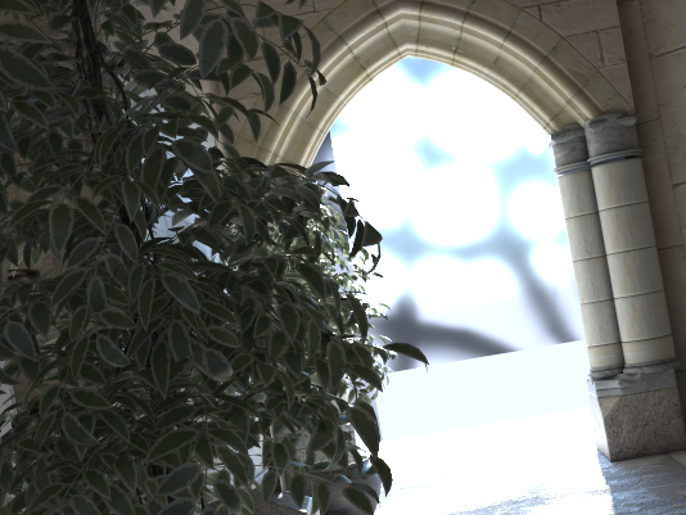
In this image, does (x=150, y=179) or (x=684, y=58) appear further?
(x=684, y=58)

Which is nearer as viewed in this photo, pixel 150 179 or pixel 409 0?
pixel 150 179

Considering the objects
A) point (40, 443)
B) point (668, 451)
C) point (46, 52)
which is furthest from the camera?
point (668, 451)

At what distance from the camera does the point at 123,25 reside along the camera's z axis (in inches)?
72.4

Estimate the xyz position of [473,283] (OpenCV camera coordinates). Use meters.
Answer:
(0.89, 0.18, 7.74)

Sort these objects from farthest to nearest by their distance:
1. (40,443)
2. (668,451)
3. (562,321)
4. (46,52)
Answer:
(562,321), (668,451), (46,52), (40,443)

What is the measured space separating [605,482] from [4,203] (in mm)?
4145

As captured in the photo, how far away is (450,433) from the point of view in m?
8.55

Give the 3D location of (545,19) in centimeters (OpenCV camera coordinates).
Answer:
(105, -123, 591)

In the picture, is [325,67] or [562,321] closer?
[325,67]

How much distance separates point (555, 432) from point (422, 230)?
163 cm

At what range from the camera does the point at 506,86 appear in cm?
611

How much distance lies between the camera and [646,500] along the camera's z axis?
4.56 m

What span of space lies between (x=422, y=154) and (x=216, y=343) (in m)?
6.37

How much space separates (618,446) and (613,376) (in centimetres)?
38

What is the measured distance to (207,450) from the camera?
139 centimetres

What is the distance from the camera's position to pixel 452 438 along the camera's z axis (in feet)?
26.8

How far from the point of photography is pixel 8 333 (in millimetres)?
1440

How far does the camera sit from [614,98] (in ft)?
19.2

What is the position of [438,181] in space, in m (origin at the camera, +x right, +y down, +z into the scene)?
(0.66, -0.52, 7.80)

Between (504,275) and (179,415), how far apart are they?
6388mm

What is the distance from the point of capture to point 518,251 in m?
7.72

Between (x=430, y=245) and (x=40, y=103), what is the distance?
6.28 metres
